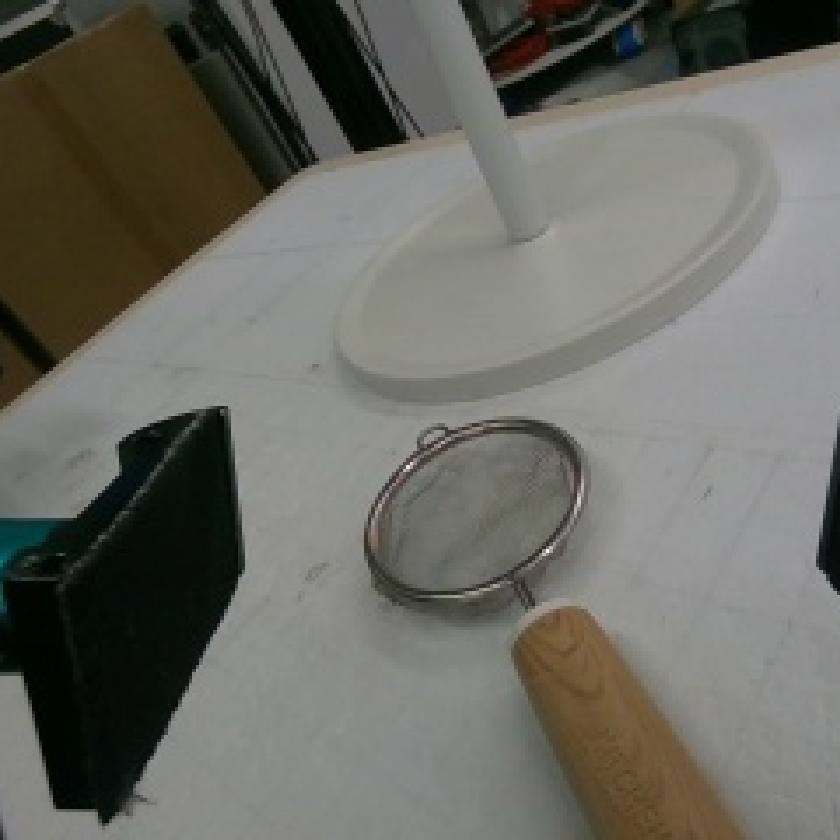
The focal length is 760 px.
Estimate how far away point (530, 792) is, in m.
0.16
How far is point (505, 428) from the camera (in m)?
0.25
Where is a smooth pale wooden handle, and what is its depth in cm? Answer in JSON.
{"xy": [645, 792], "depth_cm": 13.2}
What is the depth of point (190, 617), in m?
0.08
